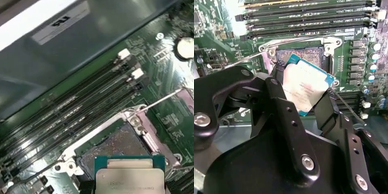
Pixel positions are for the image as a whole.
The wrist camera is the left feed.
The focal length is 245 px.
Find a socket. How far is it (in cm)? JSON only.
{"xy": [118, 148], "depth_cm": 22.0}
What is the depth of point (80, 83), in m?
0.221
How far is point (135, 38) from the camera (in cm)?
22.8
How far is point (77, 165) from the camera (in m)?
0.220
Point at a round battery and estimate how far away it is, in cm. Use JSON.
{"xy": [187, 47], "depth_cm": 22.4}
